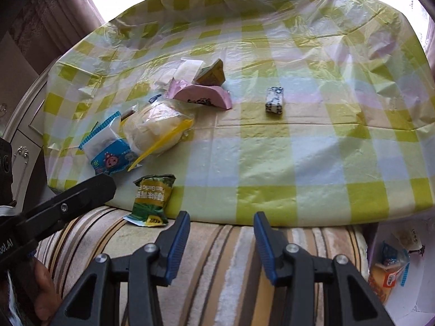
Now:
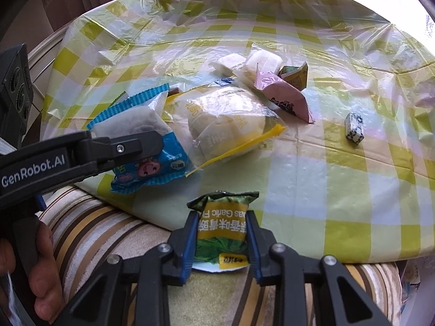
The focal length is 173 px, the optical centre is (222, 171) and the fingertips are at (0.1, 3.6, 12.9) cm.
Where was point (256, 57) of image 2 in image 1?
[180, 69]
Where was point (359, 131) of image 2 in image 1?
[276, 102]
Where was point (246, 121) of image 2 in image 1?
[156, 125]
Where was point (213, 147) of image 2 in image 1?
[141, 148]
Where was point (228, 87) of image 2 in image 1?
[154, 103]
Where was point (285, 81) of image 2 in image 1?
[193, 84]
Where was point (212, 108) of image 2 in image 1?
[139, 122]
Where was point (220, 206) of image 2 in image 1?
[147, 183]
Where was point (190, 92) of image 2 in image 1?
[138, 111]
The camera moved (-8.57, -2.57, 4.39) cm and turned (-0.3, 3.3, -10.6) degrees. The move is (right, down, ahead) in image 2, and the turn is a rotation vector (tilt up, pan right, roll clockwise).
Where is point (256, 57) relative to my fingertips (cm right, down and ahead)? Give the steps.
In image 1: (180, 69)
Lens distortion: too large to triangulate
Estimated depth ≈ 17.0 cm
Right of the camera ≈ 4.1 cm
Down from the camera ≈ -13.6 cm
Offset = (right, down, depth) − fingertips = (4.1, -13.6, 17.0) − (0.1, 3.6, 12.9) = (4.0, -17.2, 4.1) cm
Between the fingers? no
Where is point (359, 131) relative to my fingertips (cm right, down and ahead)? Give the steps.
In image 1: (276, 102)
Lens distortion: too large to triangulate
Estimated depth ≈ 14.2 cm
Right of the camera ≈ 15.2 cm
Down from the camera ≈ -4.4 cm
Offset = (right, down, depth) − fingertips = (15.2, -4.4, 14.2) − (0.1, 3.6, 12.9) = (15.1, -8.0, 1.3) cm
Between the fingers? no
